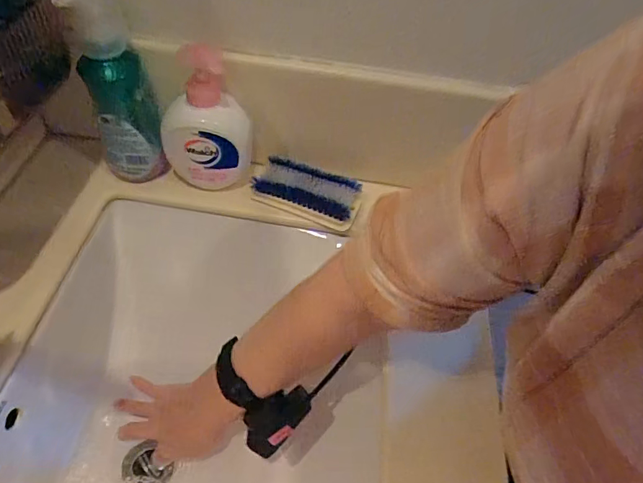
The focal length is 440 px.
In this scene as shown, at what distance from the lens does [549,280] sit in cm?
25.7

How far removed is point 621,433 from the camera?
0.747ft

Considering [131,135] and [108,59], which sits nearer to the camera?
[108,59]

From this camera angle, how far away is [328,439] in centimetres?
47.2

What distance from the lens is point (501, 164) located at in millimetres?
248

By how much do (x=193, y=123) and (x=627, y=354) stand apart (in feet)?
1.408

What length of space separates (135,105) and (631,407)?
1.636 feet

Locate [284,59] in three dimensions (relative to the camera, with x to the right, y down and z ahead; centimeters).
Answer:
(-4.2, -20.2, 49.1)

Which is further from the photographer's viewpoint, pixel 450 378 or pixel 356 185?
pixel 356 185

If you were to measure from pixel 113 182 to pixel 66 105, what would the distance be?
0.376ft

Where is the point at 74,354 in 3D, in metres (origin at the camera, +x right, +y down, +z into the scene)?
(-0.331, 0.152, 0.577)

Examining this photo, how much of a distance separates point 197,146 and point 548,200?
0.384m

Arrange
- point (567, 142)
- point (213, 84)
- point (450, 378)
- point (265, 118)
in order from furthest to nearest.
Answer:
point (265, 118)
point (213, 84)
point (450, 378)
point (567, 142)

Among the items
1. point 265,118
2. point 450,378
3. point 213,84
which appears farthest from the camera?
point 265,118

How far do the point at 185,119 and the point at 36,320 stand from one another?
0.269 m

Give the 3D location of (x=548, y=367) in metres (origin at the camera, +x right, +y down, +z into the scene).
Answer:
(0.127, 0.071, 0.259)

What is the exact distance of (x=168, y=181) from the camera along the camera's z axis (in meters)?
0.566

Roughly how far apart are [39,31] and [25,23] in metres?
0.012

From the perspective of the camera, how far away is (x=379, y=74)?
19.21 inches

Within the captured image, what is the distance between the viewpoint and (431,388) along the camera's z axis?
435mm

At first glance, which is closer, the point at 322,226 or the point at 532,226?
the point at 532,226

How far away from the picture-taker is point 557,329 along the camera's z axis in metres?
0.248

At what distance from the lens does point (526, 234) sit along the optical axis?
0.791 ft
